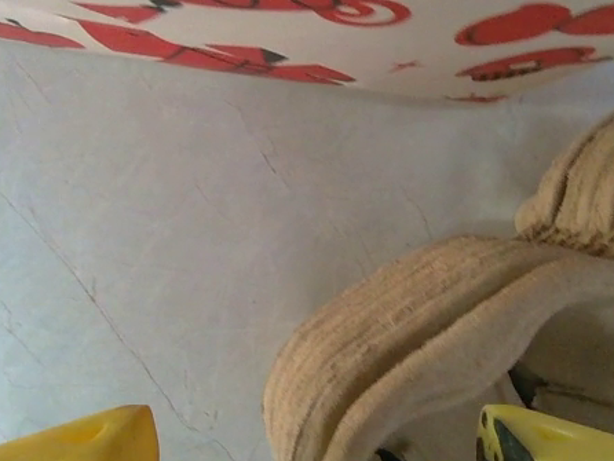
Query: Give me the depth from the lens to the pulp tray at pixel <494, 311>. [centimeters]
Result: Approximately 11.6 cm
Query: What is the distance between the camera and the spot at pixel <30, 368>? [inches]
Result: Approximately 7.5 in
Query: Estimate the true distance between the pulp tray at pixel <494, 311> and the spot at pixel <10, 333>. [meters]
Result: Approximately 0.162 m
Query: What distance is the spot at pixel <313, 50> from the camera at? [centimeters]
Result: Approximately 12.6 cm
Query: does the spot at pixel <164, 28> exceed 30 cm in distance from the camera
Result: No
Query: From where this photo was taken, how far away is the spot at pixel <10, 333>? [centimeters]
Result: Approximately 18.8 cm
